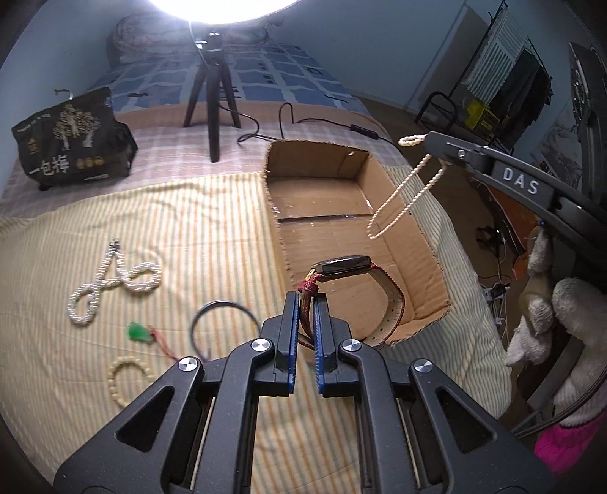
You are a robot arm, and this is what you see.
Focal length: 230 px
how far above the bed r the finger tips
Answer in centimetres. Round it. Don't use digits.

Eleven centimetres.

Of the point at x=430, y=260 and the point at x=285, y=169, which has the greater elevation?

The point at x=430, y=260.

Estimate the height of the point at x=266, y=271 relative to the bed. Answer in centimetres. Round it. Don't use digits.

Zero centimetres.

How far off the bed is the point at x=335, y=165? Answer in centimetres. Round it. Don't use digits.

Three centimetres.

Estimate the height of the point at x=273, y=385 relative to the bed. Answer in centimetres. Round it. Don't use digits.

Fifteen centimetres.

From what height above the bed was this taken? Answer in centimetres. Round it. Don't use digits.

Twenty-three centimetres.

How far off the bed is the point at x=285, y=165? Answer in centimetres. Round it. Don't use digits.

Three centimetres.

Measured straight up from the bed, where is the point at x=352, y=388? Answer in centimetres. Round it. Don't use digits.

Sixteen centimetres.

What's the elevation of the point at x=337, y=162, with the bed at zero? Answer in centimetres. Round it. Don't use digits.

Three centimetres.

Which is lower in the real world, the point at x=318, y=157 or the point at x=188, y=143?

The point at x=188, y=143.

